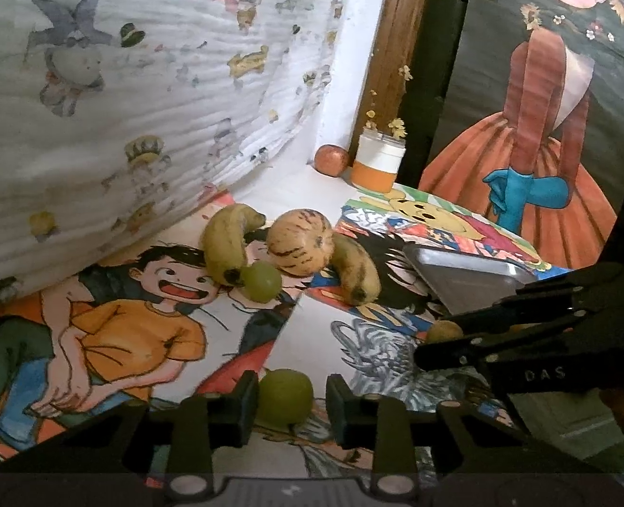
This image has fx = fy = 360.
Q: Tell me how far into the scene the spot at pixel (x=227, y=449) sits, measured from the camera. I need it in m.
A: 0.13 m
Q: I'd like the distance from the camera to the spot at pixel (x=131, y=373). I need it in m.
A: 0.15 m
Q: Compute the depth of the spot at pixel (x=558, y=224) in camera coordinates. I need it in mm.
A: 795 mm
